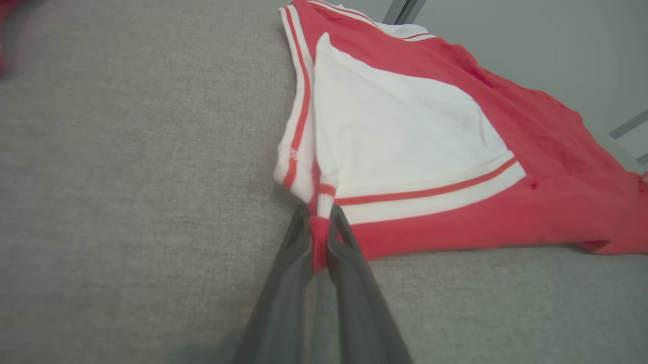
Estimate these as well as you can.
Seen from the camera, the shirt at (405, 127) lies at a depth of 5.6in.
The camera is separated from point (205, 31) by 6.0in.
The z-distance from the camera to point (277, 68) is 6.0in.
Point (326, 172) lies at a distance from the shirt at (405, 127) of about 2.5in.
From the lens, point (319, 43) is about 6.4in away.
